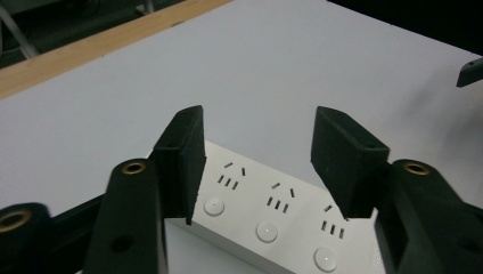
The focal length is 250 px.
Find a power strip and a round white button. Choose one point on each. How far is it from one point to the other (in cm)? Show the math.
Power strip: pixel (267, 216), depth ≈ 18.1 cm
Round white button: pixel (267, 231), depth ≈ 17.4 cm
Offset in the image plane ≈ 0.8 cm
Depth offset = 18.1 - 17.4 = 0.7 cm
Total distance = √(offset in the image plane² + depth offset²) = √(0.8² + 0.7²) = 1.1 cm
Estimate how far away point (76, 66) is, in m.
0.357
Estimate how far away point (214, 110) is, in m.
0.291
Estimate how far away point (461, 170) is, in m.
0.247
